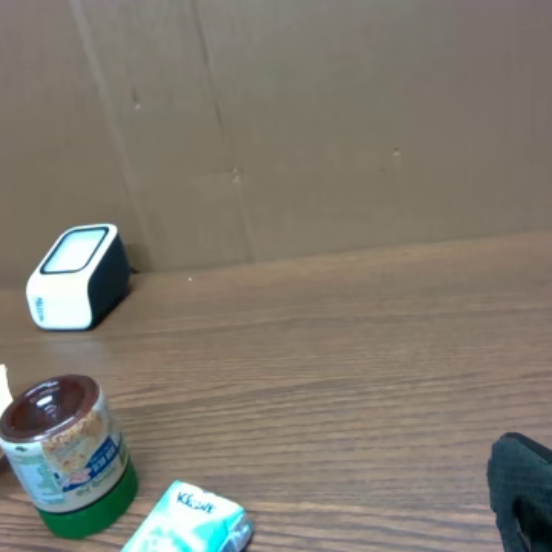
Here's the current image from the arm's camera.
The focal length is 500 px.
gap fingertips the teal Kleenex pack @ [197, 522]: 21.3 centimeters
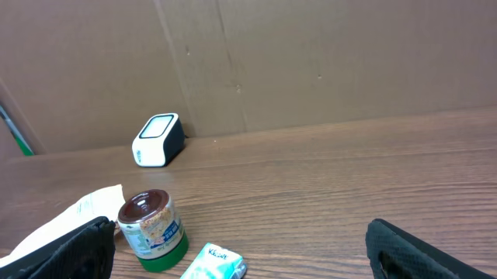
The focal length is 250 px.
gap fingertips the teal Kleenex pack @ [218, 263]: 21.3 centimeters
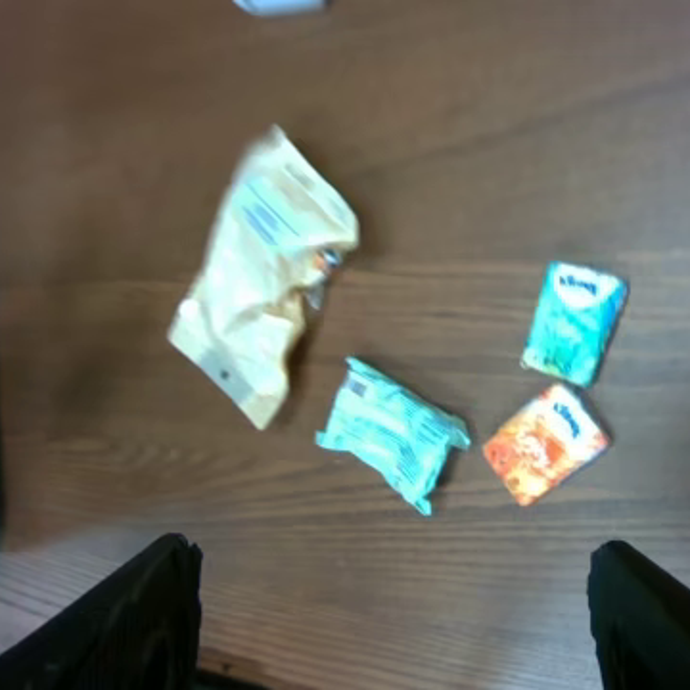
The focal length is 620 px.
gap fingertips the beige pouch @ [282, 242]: 40.2 centimeters
